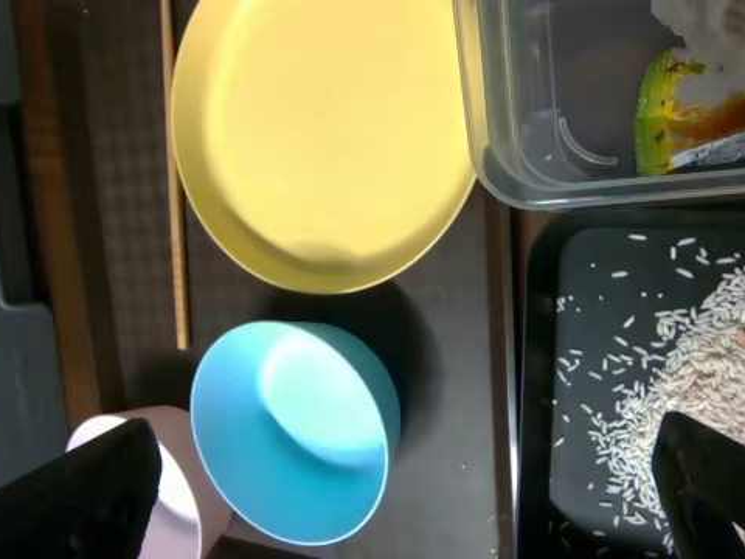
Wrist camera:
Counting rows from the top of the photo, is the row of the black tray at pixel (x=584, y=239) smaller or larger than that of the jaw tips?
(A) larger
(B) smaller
B
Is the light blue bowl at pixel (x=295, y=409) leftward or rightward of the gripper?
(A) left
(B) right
A
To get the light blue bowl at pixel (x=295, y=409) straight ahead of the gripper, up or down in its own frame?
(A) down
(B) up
A
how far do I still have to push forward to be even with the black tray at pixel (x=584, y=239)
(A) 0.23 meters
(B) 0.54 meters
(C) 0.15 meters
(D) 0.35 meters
C
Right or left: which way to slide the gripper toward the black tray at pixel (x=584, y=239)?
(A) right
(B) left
A
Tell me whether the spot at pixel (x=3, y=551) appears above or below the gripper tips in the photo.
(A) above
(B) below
B
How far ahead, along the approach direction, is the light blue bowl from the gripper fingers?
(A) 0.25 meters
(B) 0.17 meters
B
